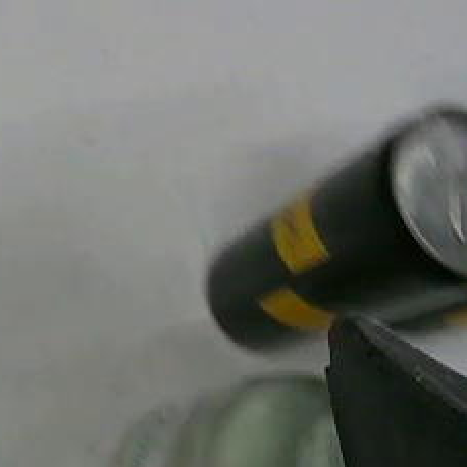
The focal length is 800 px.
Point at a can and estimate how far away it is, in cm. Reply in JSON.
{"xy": [439, 209], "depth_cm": 23.9}
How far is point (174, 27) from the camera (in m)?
0.40
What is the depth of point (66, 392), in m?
0.33
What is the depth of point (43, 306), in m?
0.34
